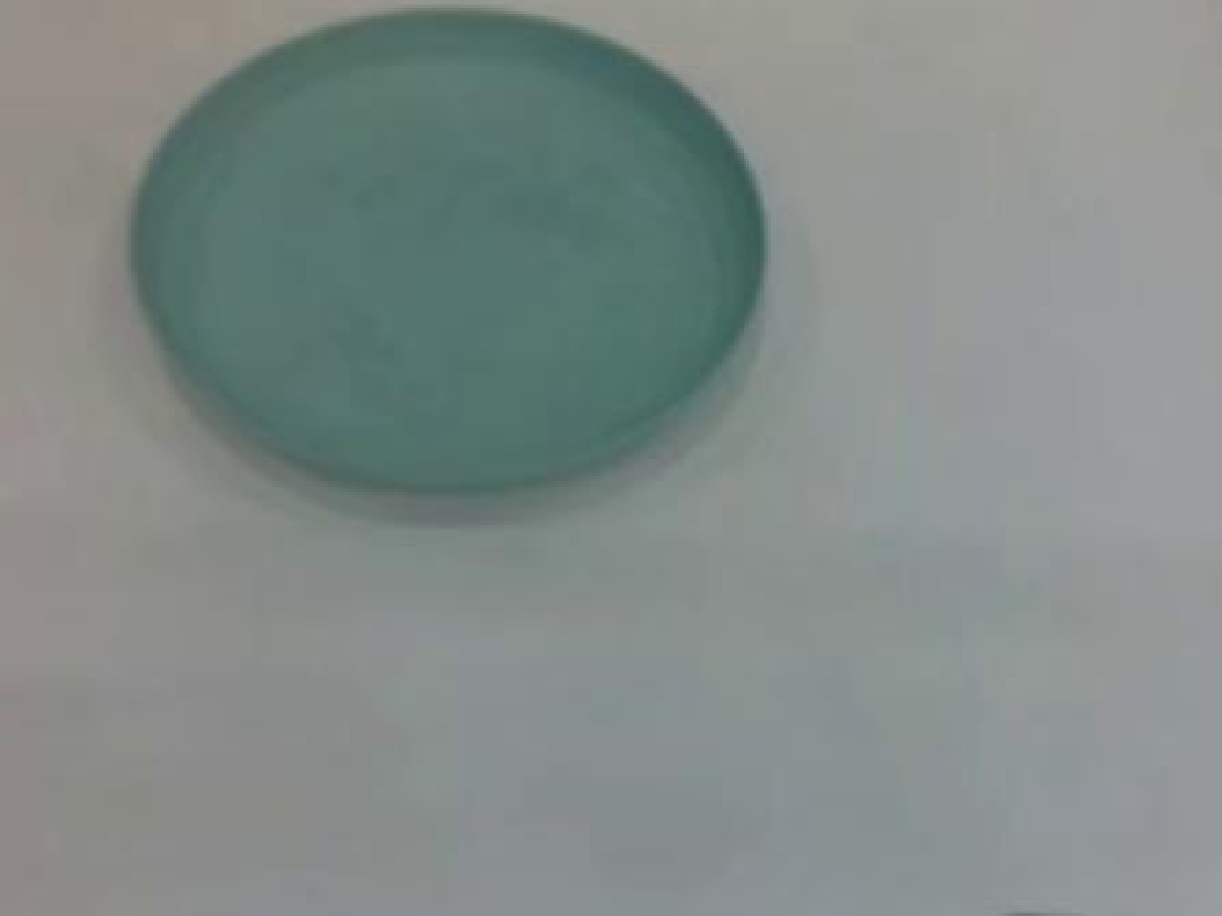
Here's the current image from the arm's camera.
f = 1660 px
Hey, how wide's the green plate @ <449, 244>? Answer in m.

Approx. 0.207 m

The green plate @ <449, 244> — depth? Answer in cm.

Approx. 56.7 cm

